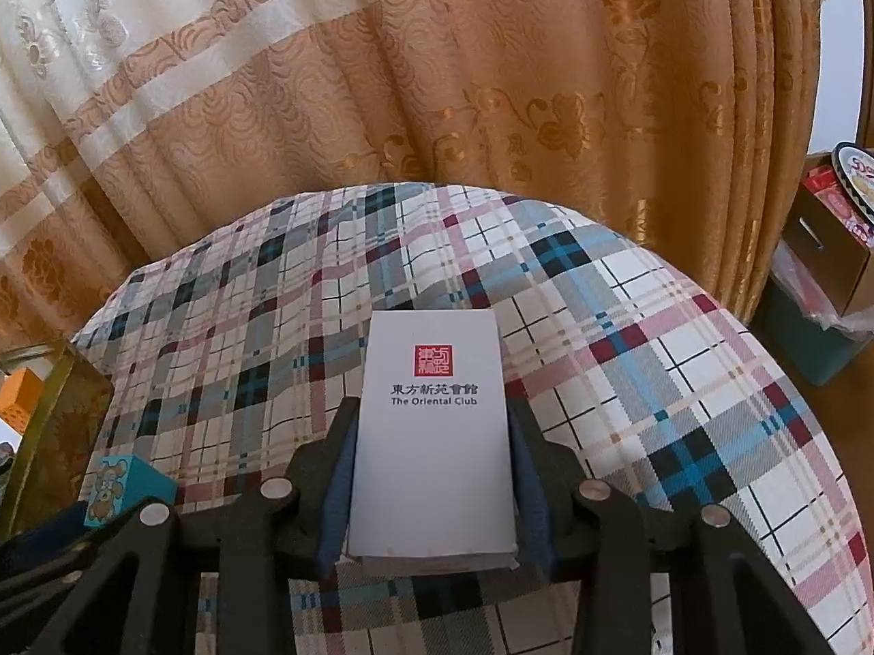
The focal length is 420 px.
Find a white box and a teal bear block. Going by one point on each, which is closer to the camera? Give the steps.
White box: pixel (432, 491), depth ≈ 9.4 cm
Teal bear block: pixel (125, 481), depth ≈ 13.3 cm
Comparison: 9.4 < 13.3
Closer: white box
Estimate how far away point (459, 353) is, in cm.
12.2
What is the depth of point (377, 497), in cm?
9.3
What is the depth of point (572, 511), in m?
0.072
